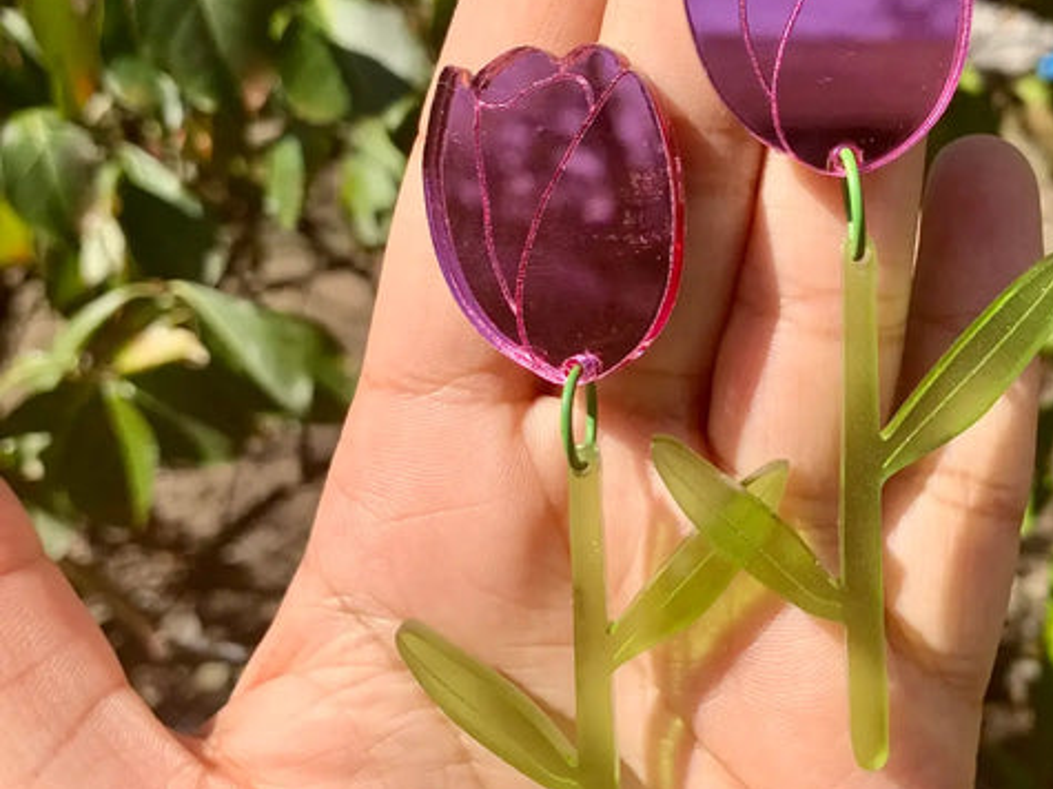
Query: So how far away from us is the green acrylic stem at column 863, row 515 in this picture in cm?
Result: 23.8 cm.
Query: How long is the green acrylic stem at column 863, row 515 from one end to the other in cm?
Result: 5.6 cm.
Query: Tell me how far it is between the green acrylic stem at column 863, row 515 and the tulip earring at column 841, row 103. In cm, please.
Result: 4.5 cm.
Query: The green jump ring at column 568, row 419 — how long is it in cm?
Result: 1.2 cm.
